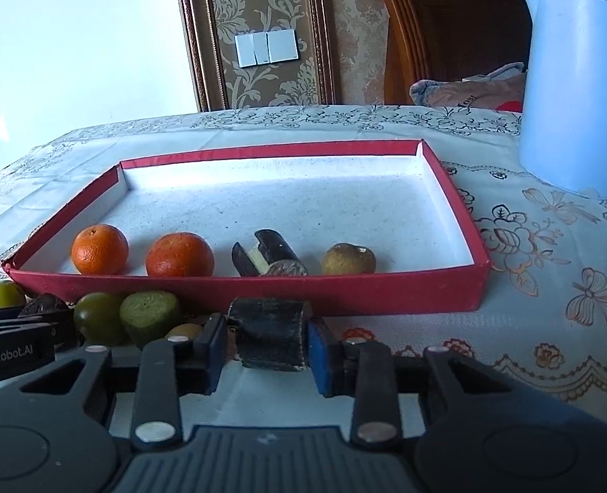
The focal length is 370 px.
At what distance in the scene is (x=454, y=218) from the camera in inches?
9.75

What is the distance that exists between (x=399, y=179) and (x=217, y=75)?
741 mm

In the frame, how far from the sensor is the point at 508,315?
194 millimetres

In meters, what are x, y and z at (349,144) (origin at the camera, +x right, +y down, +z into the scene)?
(0.044, -0.095, 0.341)

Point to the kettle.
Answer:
(592, 78)

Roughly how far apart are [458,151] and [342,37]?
863mm

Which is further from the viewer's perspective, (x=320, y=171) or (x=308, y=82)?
(x=308, y=82)

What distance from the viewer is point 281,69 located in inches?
38.39

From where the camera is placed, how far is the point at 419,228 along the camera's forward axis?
0.895ft

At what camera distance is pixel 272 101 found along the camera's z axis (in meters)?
1.006

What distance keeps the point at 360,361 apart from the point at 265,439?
37 mm

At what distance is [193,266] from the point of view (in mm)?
219

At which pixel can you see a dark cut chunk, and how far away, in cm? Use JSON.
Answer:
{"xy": [270, 332], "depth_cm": 14.1}

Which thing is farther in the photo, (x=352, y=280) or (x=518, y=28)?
(x=518, y=28)

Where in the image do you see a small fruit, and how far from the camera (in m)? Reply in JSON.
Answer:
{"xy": [349, 259], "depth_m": 0.212}

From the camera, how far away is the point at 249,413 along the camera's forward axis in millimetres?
159

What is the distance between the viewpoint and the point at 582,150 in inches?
11.35

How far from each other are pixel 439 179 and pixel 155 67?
85.3 cm

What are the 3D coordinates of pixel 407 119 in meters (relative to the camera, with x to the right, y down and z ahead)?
(0.156, -0.184, 0.517)

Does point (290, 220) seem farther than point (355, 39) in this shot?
No
